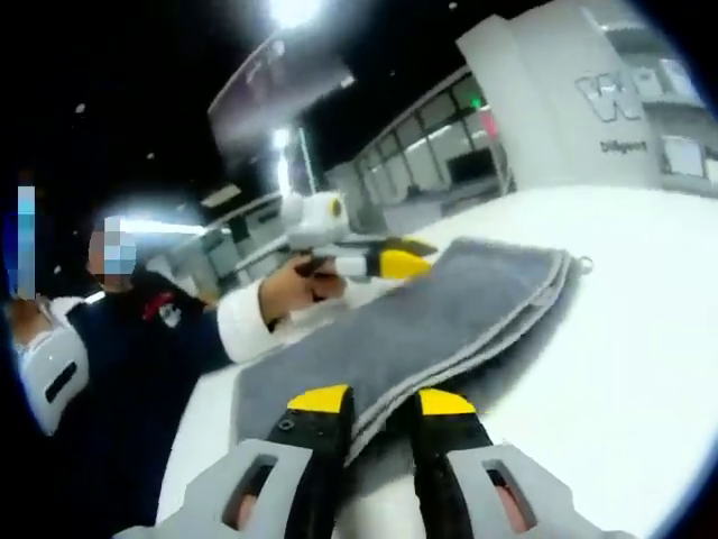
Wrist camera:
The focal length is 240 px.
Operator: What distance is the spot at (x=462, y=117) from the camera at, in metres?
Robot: 2.820
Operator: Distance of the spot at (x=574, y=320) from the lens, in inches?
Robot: 5.5
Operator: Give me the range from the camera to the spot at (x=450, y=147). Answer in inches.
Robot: 132.0
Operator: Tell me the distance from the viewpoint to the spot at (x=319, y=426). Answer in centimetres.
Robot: 7.4
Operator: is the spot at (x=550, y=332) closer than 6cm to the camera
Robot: no
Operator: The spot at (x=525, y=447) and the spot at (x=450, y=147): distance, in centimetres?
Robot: 416.0
